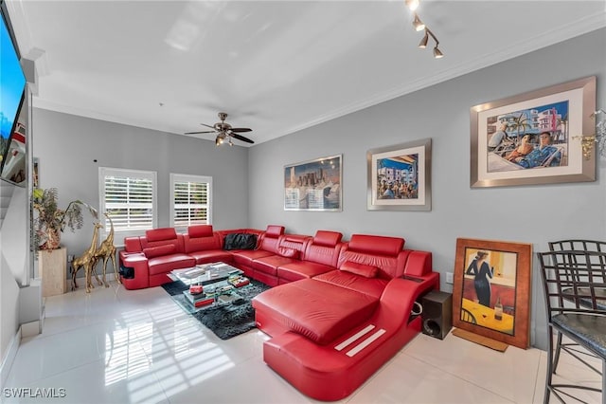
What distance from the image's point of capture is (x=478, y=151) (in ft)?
9.32

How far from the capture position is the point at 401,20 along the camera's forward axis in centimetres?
221

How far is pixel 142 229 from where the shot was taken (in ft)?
16.6

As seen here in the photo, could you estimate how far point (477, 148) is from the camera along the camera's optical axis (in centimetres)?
285

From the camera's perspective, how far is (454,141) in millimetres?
3035

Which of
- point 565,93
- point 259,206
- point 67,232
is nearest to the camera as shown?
point 565,93

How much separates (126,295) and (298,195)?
135 inches

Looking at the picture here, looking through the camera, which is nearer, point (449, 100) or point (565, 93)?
point (565, 93)

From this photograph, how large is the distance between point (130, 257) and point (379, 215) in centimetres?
431

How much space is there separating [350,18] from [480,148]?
6.66 ft

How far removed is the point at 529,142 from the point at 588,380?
2.14 meters

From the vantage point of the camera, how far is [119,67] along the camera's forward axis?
9.76 ft

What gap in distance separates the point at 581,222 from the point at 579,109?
3.44 ft

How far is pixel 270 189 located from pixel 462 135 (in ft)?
13.5

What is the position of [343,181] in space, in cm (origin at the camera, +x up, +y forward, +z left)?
(36, 436, -72)

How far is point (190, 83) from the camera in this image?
3.36 metres

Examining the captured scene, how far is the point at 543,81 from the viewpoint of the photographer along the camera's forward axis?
2.46 meters

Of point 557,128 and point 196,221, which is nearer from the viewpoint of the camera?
point 557,128

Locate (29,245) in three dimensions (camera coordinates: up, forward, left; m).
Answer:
(-0.49, 2.78, 3.11)

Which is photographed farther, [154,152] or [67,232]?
[154,152]

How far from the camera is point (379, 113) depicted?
382 centimetres

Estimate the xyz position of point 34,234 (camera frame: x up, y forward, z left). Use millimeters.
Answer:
(-469, 3496, 3850)

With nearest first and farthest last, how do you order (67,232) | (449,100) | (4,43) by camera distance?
(4,43) → (449,100) → (67,232)
